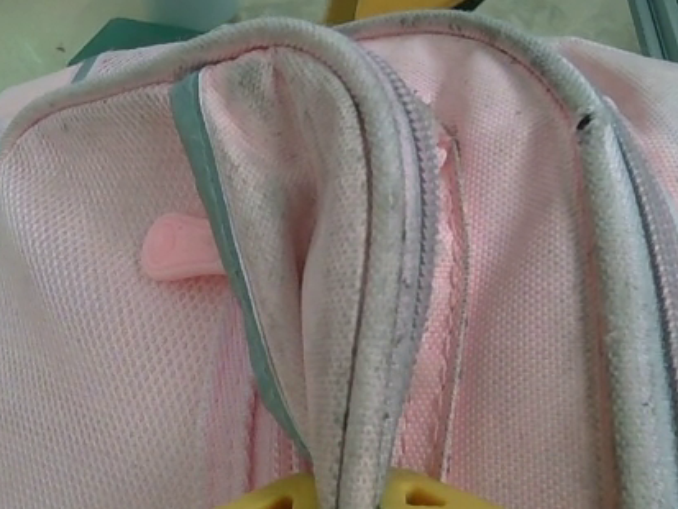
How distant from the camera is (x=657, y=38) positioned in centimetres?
50.2

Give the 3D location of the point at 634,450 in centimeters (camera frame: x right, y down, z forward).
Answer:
(3.7, 2.5, 7.9)

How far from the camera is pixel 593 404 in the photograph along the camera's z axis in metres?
0.09

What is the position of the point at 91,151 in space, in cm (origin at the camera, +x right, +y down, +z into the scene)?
(-4.7, -1.9, 12.1)

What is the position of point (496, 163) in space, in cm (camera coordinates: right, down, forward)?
(2.5, -1.4, 10.1)

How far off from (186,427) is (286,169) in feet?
0.16

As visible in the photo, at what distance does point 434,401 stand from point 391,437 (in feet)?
0.08

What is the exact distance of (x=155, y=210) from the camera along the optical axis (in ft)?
0.39

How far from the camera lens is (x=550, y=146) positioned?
0.321 ft

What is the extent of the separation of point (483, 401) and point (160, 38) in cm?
44.3

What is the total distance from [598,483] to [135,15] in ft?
1.79

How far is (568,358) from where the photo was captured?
3.49 inches

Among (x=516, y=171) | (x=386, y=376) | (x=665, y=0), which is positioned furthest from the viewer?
(x=665, y=0)

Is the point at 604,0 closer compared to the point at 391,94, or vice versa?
the point at 391,94

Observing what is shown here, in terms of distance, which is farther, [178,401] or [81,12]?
[81,12]

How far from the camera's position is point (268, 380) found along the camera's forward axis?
0.10m

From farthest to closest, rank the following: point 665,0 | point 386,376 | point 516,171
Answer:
point 665,0 > point 516,171 > point 386,376

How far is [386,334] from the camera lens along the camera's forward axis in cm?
7.2

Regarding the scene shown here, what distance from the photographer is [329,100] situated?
0.09 m

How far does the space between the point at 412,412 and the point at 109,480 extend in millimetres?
58

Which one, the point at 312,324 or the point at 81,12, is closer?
the point at 312,324

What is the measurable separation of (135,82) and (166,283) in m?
0.04

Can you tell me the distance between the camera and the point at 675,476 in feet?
0.26
